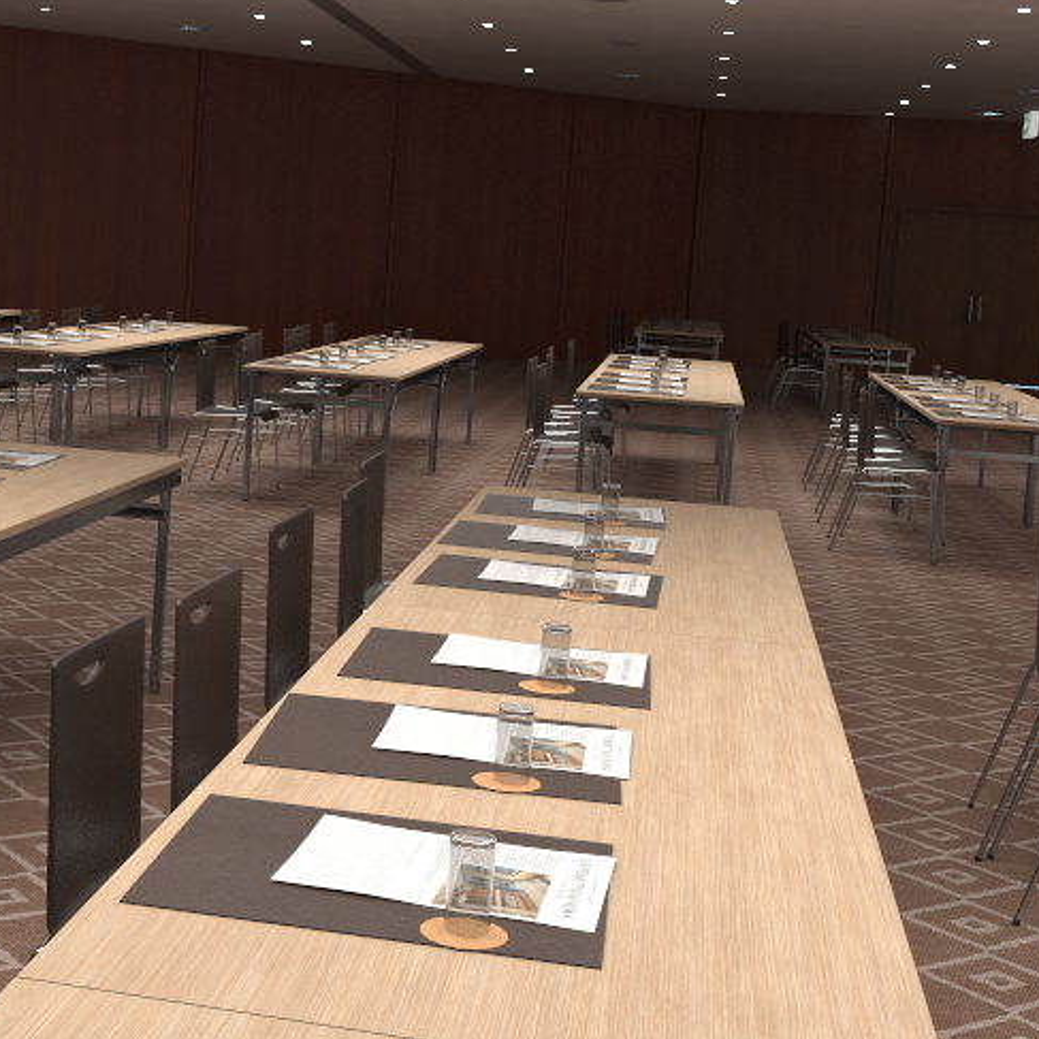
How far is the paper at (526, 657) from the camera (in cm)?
370.7
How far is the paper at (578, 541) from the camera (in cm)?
529.5
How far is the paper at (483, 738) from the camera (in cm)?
308.1
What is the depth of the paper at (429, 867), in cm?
242.5
